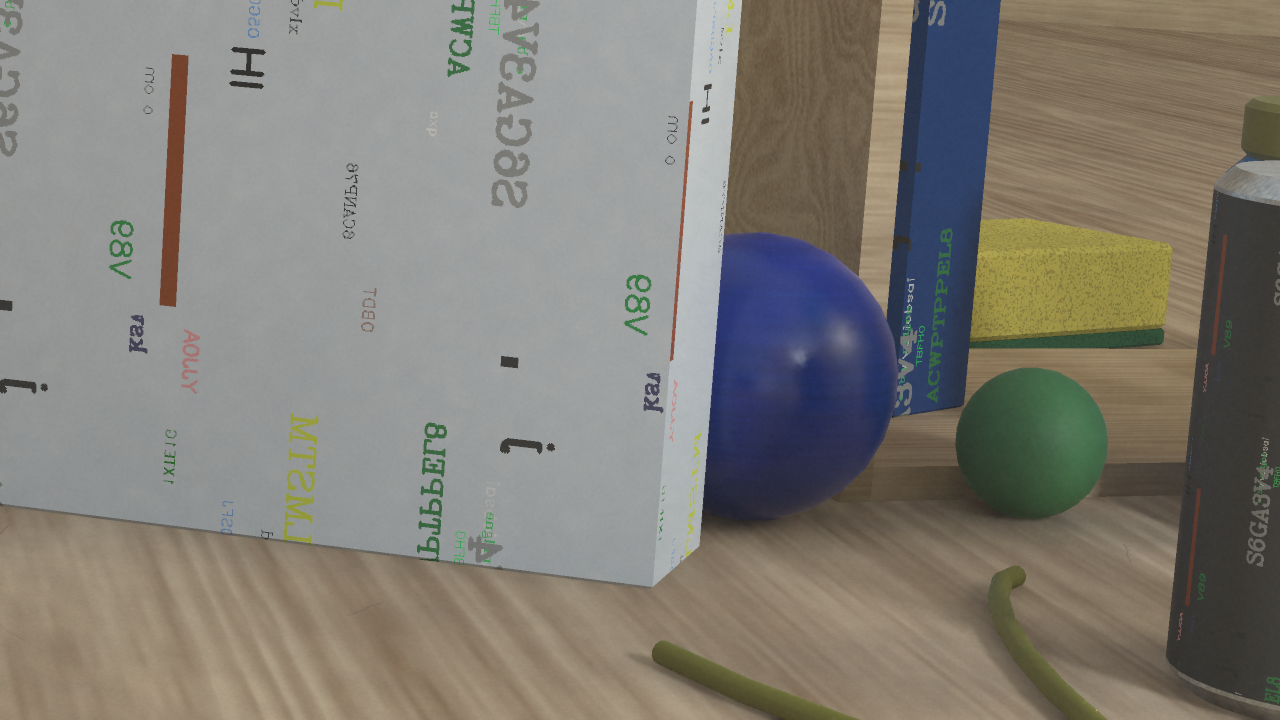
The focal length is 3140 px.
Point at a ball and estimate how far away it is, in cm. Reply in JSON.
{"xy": [793, 379], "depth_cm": 76.0}
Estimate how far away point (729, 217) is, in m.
0.889
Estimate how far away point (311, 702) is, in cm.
60.0
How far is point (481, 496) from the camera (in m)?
0.720
